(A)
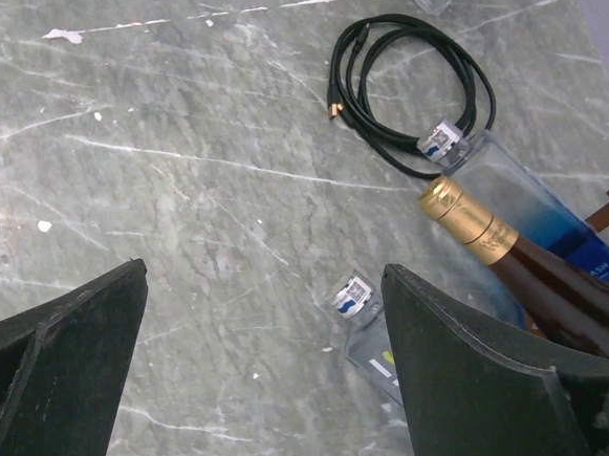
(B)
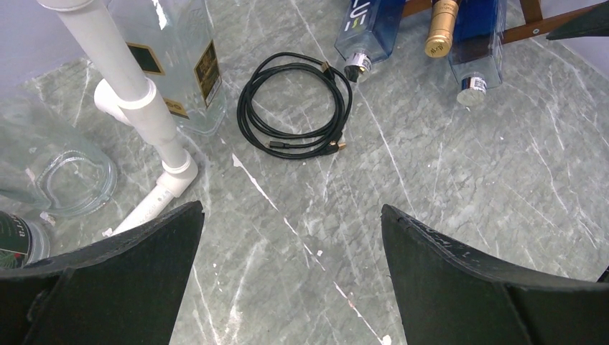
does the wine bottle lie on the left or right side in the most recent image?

Right.

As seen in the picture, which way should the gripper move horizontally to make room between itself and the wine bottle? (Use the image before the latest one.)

Left.

